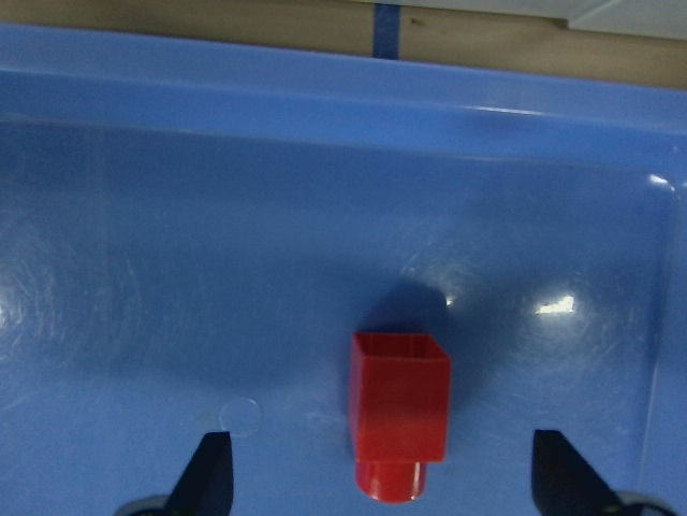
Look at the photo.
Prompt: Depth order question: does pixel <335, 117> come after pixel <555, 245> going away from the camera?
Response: no

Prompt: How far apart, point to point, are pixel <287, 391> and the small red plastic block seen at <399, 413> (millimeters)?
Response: Close to 49 millimetres.

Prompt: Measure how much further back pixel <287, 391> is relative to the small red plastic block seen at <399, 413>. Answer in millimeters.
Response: Looks like 26 millimetres.

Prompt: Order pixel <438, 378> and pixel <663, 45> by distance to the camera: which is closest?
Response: Pretty sure it's pixel <438, 378>.

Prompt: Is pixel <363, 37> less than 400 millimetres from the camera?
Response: yes

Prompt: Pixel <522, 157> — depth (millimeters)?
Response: Estimated at 194 millimetres.

